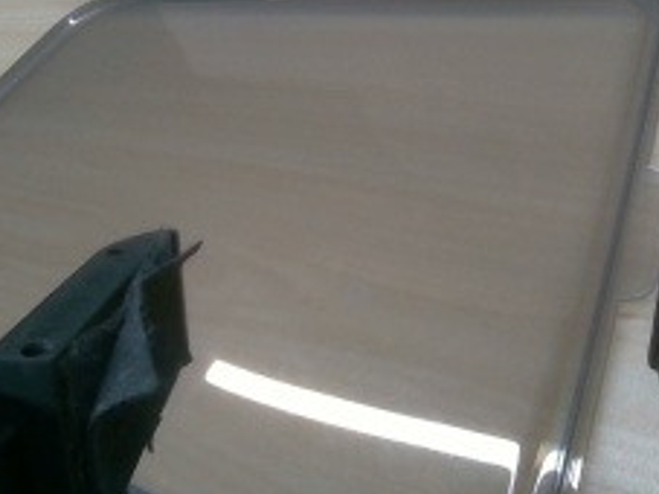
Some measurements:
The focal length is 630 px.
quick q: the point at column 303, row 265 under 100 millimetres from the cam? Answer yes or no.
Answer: no
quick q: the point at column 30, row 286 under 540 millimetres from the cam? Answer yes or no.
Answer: yes
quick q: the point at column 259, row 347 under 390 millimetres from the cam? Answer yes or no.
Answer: yes
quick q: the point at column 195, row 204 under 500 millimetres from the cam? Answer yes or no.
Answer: yes
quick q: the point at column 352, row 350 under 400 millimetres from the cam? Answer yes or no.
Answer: yes
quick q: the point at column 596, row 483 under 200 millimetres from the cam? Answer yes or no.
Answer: yes
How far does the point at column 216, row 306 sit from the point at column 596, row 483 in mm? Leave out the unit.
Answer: 120
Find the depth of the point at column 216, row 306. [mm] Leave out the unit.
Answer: 203
